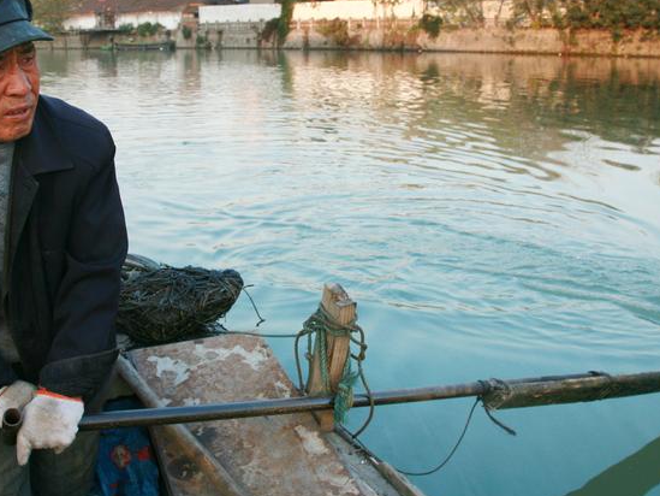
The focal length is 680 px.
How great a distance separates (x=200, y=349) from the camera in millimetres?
3587

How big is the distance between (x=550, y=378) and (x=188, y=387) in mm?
1704

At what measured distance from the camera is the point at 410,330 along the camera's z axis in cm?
585

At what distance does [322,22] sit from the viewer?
180 feet

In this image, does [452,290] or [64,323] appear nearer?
[64,323]

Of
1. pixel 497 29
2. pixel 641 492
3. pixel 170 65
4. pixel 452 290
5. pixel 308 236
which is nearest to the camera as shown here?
pixel 641 492

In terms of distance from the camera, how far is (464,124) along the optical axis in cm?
1549

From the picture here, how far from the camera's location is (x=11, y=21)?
6.75 feet

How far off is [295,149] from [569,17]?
36.1m

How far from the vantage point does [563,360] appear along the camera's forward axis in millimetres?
5382

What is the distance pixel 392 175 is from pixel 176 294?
710cm

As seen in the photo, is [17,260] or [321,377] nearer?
[17,260]

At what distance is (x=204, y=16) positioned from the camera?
2451 inches

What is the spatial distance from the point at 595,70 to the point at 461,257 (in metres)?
28.3

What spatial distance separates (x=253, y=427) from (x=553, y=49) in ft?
151

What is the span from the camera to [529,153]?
1237 cm

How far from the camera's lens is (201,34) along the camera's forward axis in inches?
2416

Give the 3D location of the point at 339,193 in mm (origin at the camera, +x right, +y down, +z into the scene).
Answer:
(136, -778, 9658)

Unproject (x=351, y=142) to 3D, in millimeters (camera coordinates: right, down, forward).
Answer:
(429, -2088, 13472)

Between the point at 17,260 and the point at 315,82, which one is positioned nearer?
the point at 17,260

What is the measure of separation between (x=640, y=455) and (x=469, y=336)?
1.73 m

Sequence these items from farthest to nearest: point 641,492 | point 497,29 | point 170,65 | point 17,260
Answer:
point 497,29 > point 170,65 > point 641,492 > point 17,260

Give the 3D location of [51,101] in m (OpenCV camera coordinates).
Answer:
(-0.98, -0.51, 2.38)
